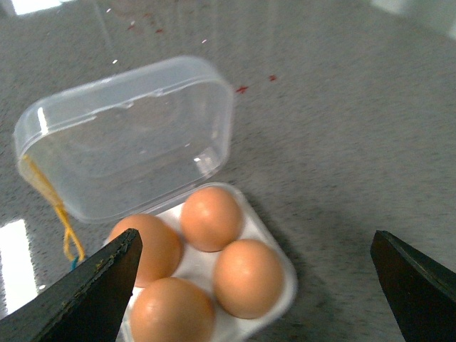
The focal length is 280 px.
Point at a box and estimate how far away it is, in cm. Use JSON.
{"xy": [124, 142], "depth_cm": 18.0}
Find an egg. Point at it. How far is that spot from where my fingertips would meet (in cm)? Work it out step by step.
Where the fingertips would meet: pixel (251, 238), depth ≈ 10.0 cm
Egg: pixel (172, 310), depth ≈ 13.5 cm
Ahead = object depth − fingertip depth = 13.5 − 10.0 = 3.5 cm
Right of the fingertips ≈ -3.5 cm
Down from the fingertips ≈ 4.3 cm
Total distance = √(ahead² + right² + down²) = √(3.5² + (-3.5)² + 4.3²) = 6.6 cm
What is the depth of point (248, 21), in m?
0.482
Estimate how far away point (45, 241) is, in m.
0.228
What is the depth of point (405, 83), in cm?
35.0
